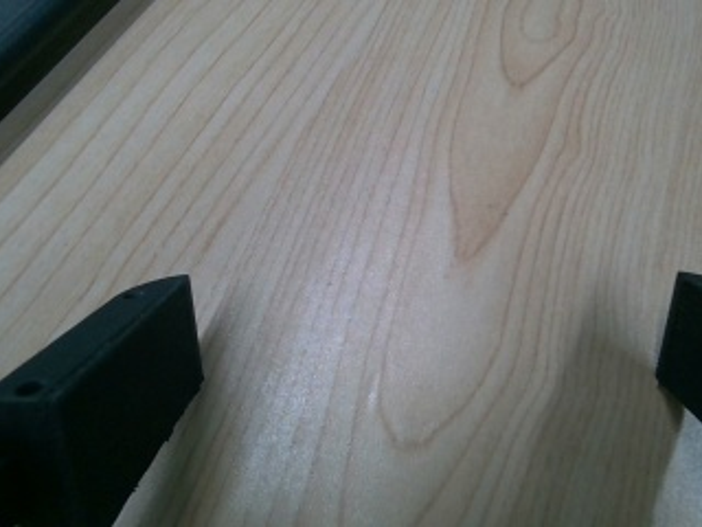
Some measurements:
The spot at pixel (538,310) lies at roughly 0.123 m from the camera.
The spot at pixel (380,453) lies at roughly 0.112 m from the camera.
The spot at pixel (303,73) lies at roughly 0.161 m from the camera.
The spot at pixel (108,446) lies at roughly 0.068 m from the camera.
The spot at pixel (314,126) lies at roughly 0.151 m from the camera.
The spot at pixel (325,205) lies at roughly 0.139 m from the camera.
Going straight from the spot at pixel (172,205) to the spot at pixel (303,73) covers 0.062 m.
